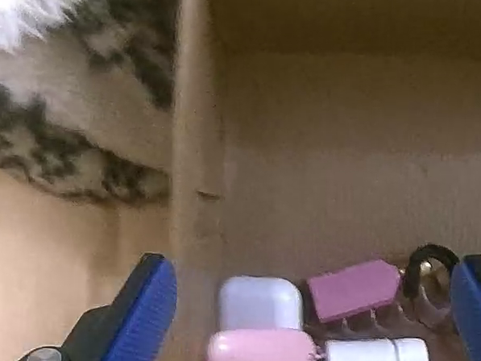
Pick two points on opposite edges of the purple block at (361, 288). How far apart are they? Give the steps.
Real size ≈ 4.5 cm
Opposite edges: (313, 302), (400, 277)
Size in the image = √((400 − 313)² + (302 − 277)²) = 91 px
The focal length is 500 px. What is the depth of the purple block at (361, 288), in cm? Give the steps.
Distance from the camera = focal length × real size / size in the image = 500 × 4.5 / 91 = 24.7 cm
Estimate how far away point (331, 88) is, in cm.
26.5
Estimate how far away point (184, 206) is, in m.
0.155
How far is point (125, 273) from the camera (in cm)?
24.9
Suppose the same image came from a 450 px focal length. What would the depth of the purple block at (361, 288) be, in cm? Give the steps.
Distance from the camera = focal length × real size / size in the image = 450 × 4.5 / 91 = 22.3 cm
